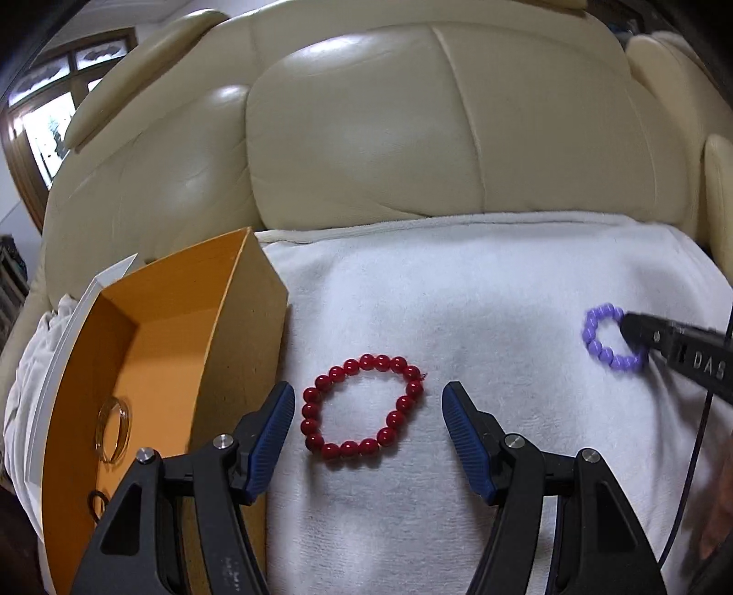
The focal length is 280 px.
- Can you tell how far the surface at <580, 227> is from the camera in mm?
= 217
- Can you tell how far the surface at <429, 180> is from the camera in mm?
= 232
- Can you tell how far the surface at <449, 89> is from the camera in mm?
= 195
- Can you tell how far the surface at <216, 222> is from the camera in mm?
= 303
- Can you tell how far the surface at <275, 250> is from the camera in mm?
= 267
- Can you tell how far the surface at <385, 423> is from the camera in mm?
= 134
